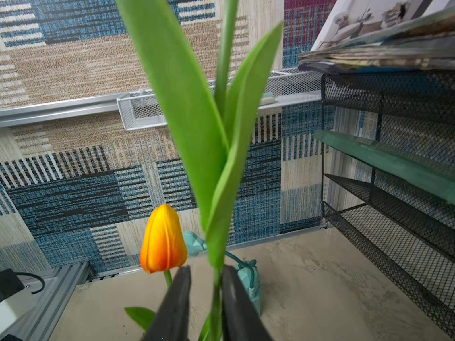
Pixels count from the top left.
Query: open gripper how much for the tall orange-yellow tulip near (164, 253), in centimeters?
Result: 2.7
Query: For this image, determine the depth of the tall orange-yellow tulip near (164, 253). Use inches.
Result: 5.0
